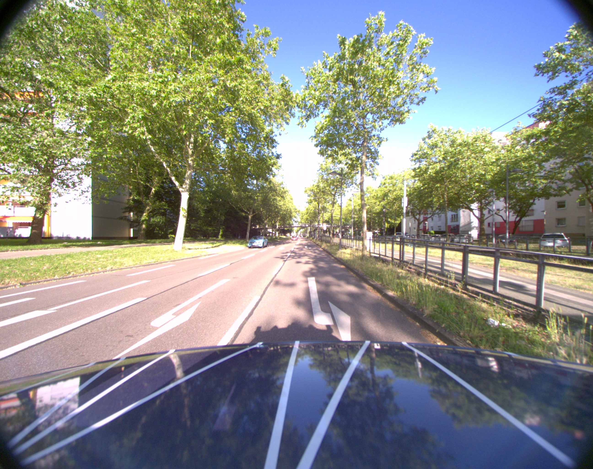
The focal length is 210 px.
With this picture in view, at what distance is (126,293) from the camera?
6.40 meters

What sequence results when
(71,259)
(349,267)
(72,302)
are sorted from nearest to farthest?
(72,302), (349,267), (71,259)

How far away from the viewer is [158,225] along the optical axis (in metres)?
29.6

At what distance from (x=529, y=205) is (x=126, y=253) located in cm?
4836

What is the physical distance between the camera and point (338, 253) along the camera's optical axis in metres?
14.5

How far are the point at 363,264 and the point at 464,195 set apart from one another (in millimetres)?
30626

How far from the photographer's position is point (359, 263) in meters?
9.49

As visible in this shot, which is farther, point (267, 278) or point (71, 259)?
point (71, 259)

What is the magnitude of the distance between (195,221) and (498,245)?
40509 millimetres

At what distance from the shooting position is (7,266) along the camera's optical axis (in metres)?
8.46

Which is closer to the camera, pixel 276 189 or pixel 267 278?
pixel 267 278

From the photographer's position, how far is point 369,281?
6.53m

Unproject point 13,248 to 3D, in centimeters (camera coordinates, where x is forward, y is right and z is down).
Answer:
(1323, -1806, 72)

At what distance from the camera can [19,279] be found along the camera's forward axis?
23.7 ft

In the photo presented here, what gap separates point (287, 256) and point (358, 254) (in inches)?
227

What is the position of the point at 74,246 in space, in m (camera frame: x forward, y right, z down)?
(15.60, -16.71, 0.75)

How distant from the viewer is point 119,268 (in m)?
10.2

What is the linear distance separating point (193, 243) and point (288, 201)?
26863 mm

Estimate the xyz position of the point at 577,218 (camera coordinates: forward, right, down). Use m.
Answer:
(31.58, 42.37, -2.73)

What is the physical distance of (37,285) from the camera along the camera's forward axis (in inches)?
282

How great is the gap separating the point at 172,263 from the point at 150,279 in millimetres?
4552

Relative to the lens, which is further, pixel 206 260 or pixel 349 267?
pixel 206 260

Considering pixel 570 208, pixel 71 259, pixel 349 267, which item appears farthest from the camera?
pixel 570 208
